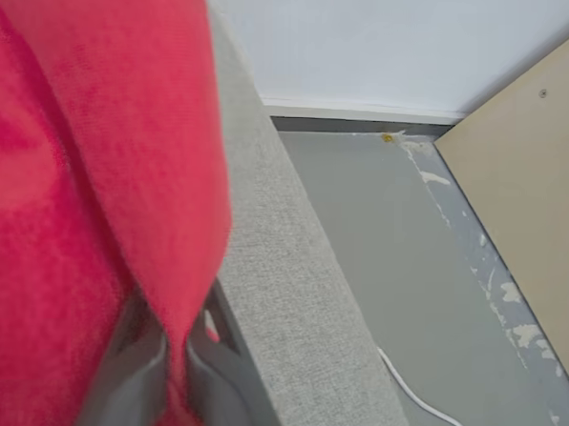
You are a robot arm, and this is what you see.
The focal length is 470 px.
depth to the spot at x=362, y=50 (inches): 27.2
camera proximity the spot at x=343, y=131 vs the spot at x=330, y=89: spot at x=330, y=89
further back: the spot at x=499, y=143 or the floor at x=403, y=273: spot at x=499, y=143
